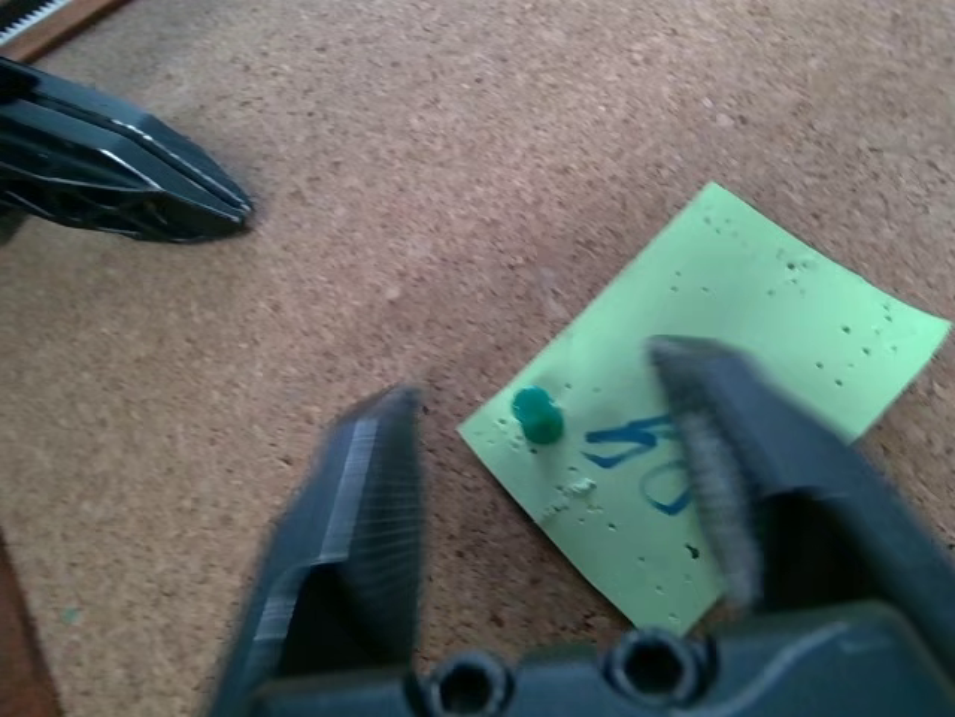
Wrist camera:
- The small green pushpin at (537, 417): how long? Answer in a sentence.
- It measures roughly 1.3 cm.
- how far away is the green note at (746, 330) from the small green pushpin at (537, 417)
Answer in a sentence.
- It's about 4.7 cm.
